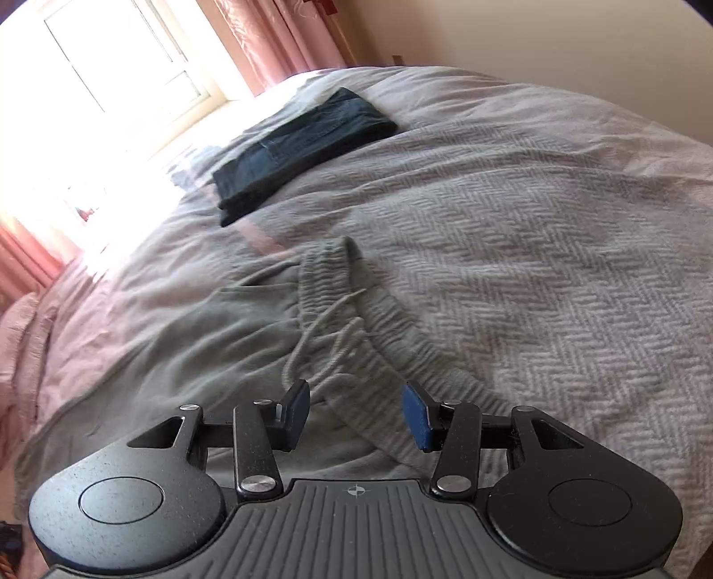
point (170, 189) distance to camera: 0.79 m
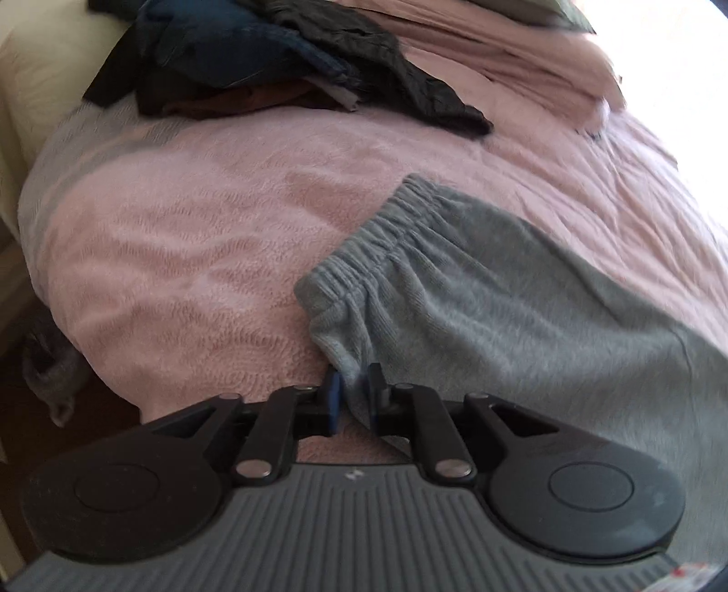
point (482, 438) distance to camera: 0.08 m
